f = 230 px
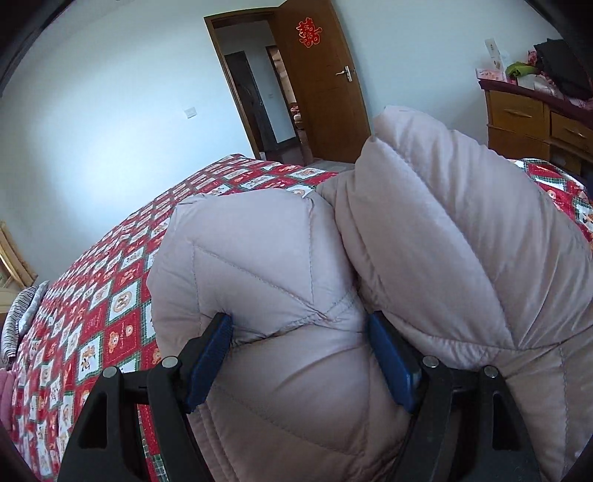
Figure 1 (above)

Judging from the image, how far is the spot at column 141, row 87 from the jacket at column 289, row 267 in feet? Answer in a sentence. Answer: That's roughly 7.2 feet.
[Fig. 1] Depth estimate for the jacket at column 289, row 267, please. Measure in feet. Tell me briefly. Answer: Maybe 0.4 feet.
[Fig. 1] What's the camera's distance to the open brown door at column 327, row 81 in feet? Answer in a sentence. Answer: Its depth is about 5.8 feet.
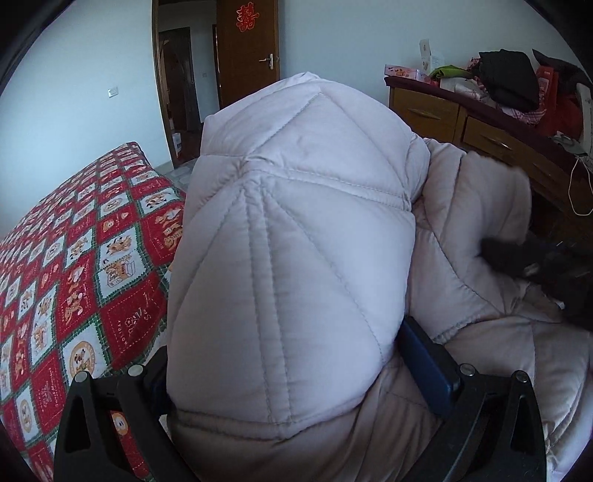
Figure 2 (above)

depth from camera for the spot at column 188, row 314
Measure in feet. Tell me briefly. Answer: Roughly 0.2 feet.
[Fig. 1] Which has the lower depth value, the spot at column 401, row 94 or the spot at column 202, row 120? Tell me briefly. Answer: Looks like the spot at column 401, row 94.
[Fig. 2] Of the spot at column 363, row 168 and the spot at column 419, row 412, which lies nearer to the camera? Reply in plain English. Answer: The spot at column 419, row 412, by the look of it.
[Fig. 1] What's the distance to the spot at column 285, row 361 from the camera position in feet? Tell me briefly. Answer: 0.3 feet from the camera.
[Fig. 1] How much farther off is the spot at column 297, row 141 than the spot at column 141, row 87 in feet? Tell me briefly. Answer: Something like 6.2 feet.
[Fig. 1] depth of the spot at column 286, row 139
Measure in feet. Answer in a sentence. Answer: Its depth is about 9.7 feet.
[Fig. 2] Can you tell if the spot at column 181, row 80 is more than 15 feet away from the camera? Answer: No.
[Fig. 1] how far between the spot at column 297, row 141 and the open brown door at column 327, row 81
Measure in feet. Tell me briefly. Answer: Looks like 4.3 feet.
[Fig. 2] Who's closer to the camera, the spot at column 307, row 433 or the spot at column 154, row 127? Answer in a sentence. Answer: The spot at column 307, row 433 sits closer.
